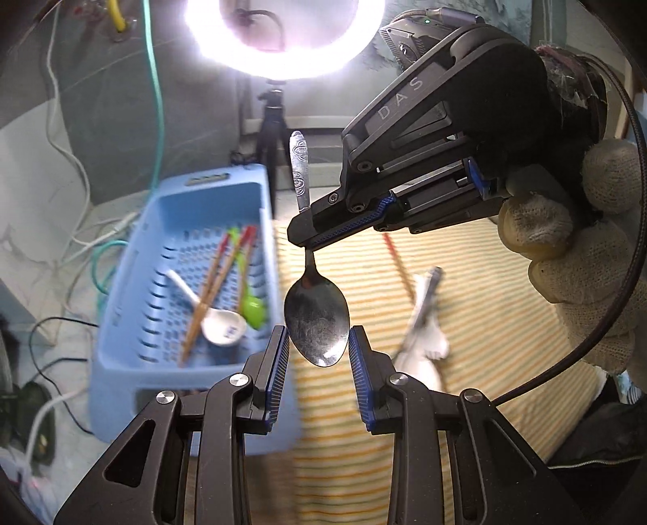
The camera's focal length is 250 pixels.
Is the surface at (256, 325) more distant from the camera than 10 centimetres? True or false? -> true
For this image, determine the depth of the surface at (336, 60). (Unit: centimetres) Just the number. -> 25.9
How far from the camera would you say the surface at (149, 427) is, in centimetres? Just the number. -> 5.0
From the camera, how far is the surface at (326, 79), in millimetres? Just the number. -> 376
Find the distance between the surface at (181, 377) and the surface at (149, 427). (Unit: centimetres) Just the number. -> 11.4
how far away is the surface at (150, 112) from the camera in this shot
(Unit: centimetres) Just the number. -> 28.7
